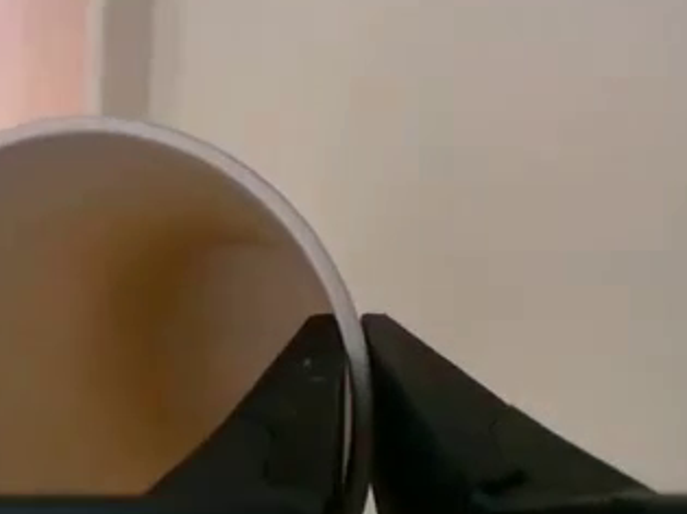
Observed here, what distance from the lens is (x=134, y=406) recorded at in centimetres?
16.0

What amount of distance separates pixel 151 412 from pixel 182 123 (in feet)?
0.605

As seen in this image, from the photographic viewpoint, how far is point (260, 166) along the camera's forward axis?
0.301 metres

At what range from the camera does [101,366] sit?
155 mm

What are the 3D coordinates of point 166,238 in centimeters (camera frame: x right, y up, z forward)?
(-3.8, 0.4, 15.0)

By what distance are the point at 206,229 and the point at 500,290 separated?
0.144 metres

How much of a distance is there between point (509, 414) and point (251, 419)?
2.6 centimetres

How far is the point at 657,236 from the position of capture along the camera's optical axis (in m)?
0.243

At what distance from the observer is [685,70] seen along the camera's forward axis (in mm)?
237

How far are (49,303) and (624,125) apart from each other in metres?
0.195

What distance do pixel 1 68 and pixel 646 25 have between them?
31.5 cm

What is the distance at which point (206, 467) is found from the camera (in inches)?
2.43

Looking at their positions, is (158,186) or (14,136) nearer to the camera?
(14,136)

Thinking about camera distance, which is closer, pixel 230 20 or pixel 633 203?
pixel 633 203

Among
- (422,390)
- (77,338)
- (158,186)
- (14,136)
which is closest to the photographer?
(422,390)

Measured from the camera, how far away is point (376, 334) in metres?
0.098

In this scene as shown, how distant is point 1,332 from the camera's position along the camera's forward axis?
13.3cm

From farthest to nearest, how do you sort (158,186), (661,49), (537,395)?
1. (537,395)
2. (661,49)
3. (158,186)

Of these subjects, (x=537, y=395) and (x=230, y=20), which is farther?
(x=230, y=20)

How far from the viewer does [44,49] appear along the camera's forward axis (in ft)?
1.160

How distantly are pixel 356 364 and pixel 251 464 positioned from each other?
33 millimetres

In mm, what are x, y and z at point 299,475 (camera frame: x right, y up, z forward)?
(-4, -19, 61)

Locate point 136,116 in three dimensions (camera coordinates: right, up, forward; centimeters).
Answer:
(-9.6, 6.5, 31.9)
